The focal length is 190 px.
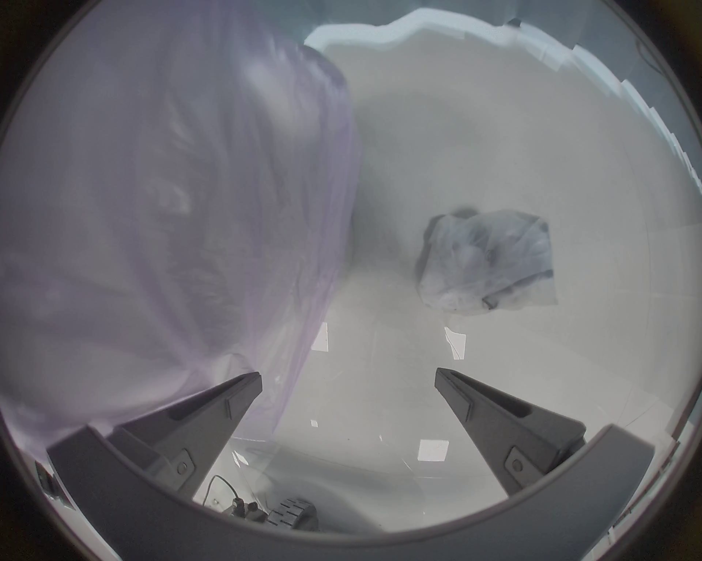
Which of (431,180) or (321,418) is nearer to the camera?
(431,180)

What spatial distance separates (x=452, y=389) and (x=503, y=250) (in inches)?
3.70

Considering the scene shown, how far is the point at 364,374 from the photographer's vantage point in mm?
205

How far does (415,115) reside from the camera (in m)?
0.175

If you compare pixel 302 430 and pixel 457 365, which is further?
pixel 302 430

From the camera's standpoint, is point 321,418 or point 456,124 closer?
point 456,124

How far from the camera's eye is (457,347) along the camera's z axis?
6.77 inches

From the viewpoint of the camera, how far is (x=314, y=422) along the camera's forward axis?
0.229 m

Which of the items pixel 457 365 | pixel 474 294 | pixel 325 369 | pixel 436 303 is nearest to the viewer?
pixel 474 294

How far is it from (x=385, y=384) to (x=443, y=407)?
73 mm

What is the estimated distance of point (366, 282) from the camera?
203mm

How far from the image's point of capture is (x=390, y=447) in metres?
0.194

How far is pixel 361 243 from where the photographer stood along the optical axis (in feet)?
0.667

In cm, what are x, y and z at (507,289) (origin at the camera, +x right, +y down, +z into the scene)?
(9.6, 0.5, 9.4)

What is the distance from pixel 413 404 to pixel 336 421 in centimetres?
10.7

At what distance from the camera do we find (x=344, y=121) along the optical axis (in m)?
0.198

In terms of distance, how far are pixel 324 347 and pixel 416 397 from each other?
0.123m

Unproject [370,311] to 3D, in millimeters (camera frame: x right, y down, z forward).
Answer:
(22, 33, 202)

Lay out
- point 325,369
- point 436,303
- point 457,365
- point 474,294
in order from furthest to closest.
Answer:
point 325,369 → point 457,365 → point 436,303 → point 474,294

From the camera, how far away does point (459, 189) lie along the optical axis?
6.61 inches

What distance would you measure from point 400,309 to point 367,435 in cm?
17.6

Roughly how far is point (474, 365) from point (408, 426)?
10.7 centimetres

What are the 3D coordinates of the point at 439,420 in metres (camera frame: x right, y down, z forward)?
(0.104, 0.162, 0.176)
